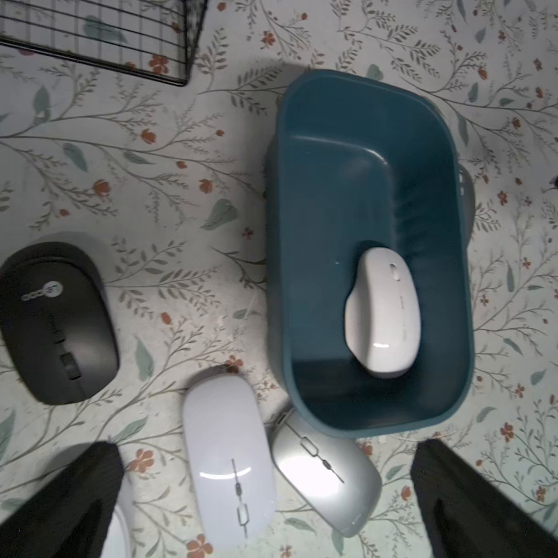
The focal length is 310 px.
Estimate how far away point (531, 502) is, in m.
0.331
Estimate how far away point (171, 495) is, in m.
0.222
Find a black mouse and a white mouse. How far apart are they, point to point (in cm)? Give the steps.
Black mouse: at (54, 318), depth ~ 18.7 cm
White mouse: at (382, 316), depth ~ 25.7 cm
Offset across the image ~ 22.4 cm
Depth offset = 25.7 - 18.7 = 7.0 cm
Distance = sqrt(offset across the image**2 + depth offset**2) = sqrt(22.4**2 + 7.0**2) = 23.5 cm
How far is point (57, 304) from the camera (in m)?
0.188
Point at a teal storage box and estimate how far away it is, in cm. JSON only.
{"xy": [361, 157], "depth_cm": 30.7}
